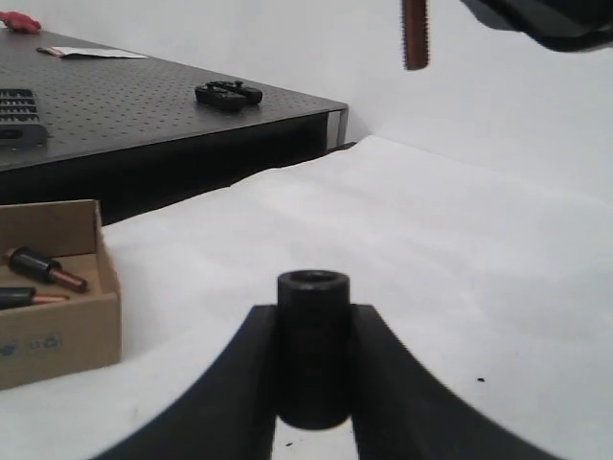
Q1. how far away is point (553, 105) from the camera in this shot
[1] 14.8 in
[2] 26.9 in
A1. [2] 26.9 in

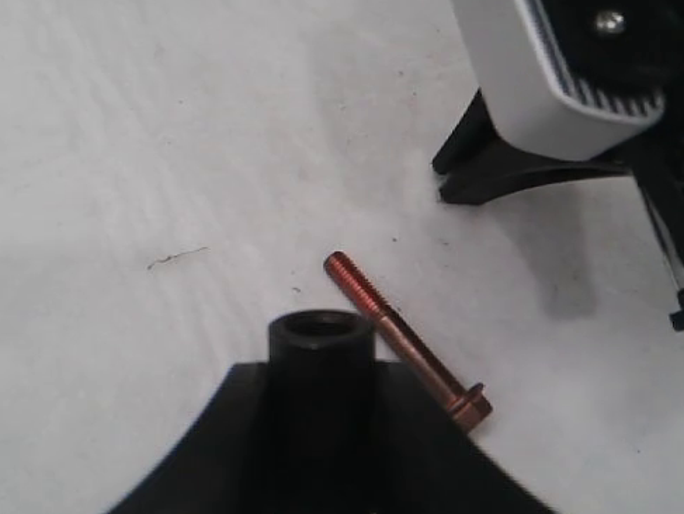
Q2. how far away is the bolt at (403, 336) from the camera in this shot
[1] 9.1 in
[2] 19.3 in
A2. [1] 9.1 in

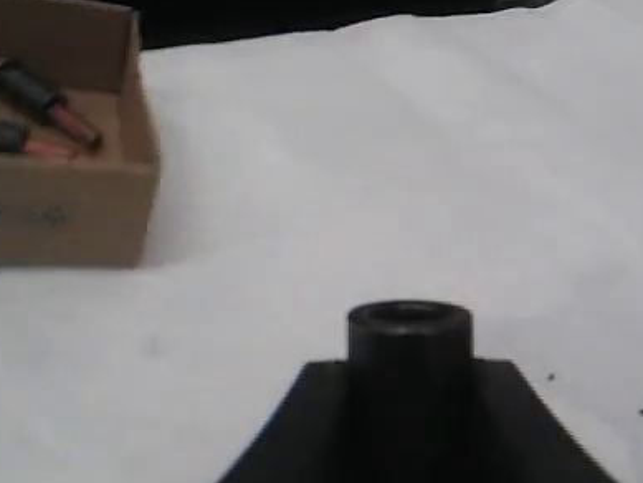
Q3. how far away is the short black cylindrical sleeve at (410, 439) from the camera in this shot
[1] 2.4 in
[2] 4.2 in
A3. [2] 4.2 in

